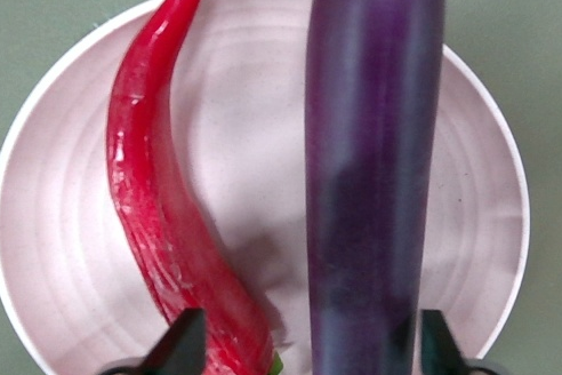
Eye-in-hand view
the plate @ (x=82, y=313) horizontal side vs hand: Left.
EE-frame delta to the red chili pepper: 0.046 metres to the left, 0.022 metres up, 0.003 metres back.
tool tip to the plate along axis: 0.009 metres.
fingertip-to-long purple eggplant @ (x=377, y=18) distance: 0.112 metres.
